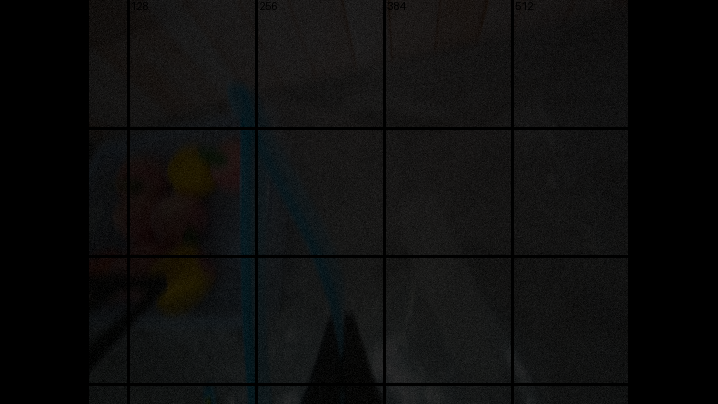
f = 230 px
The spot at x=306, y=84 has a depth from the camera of 43.6 centimetres.
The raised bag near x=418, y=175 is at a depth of 32.0 centimetres.
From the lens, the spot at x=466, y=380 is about 23.4 centimetres away.
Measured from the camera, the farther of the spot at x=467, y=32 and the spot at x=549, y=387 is the spot at x=467, y=32.
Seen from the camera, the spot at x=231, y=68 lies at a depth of 40.8 centimetres.
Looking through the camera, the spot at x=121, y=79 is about 41.4 centimetres away.
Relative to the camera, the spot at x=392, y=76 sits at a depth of 39.5 centimetres.
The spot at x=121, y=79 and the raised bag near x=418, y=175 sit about 59.6 centimetres from each other.
